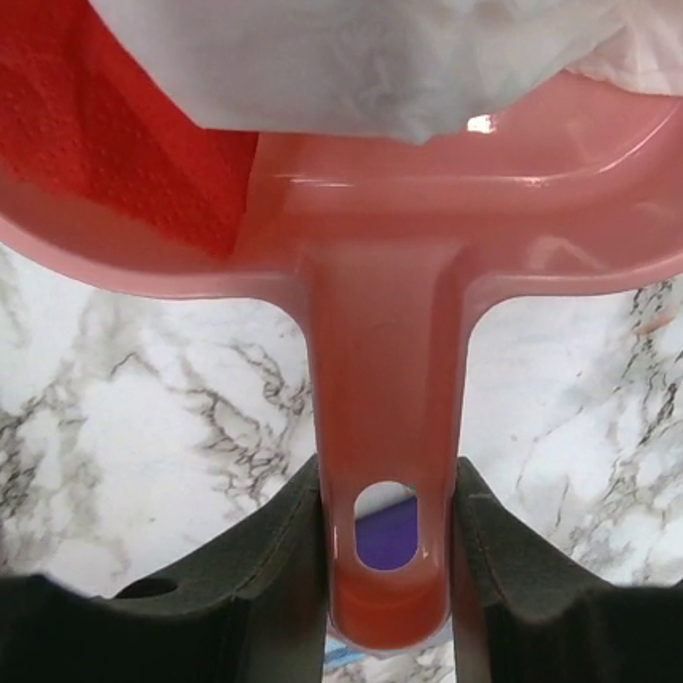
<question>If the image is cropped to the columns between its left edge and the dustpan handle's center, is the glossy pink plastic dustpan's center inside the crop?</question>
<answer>no</answer>
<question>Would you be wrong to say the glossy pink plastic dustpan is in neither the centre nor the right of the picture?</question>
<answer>yes</answer>
